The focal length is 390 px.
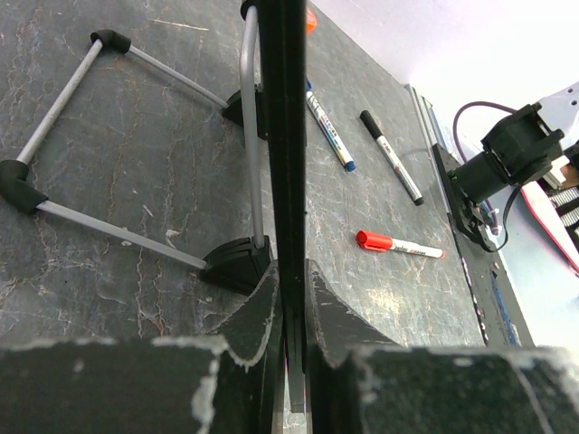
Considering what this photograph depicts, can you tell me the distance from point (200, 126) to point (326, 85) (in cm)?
25.5

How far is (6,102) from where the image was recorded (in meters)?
0.197

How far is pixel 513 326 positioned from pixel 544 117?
0.271 meters

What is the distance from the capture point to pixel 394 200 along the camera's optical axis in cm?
43.6

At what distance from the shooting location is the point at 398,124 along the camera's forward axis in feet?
1.979

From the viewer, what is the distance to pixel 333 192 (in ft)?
1.172

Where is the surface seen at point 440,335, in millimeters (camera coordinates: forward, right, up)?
(342, 134, -105)

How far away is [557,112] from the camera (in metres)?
0.484

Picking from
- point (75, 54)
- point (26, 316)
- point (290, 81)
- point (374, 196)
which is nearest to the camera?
point (290, 81)

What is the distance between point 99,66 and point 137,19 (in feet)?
0.259

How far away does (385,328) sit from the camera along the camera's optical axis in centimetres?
29.5

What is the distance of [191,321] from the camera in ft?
0.644

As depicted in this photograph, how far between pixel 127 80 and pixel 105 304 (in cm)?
15.9

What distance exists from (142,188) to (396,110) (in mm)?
512

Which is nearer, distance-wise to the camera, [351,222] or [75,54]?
[75,54]

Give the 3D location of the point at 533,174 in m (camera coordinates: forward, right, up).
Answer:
(0.511, 0.326, 0.056)

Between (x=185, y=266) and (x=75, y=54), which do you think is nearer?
(x=185, y=266)

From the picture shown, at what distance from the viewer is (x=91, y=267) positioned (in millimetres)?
179

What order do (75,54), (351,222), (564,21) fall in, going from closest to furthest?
(75,54), (351,222), (564,21)

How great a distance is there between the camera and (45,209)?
0.178 meters

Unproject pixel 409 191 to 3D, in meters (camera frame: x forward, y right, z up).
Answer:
(0.473, 0.146, 0.031)

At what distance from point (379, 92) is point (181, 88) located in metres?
0.417
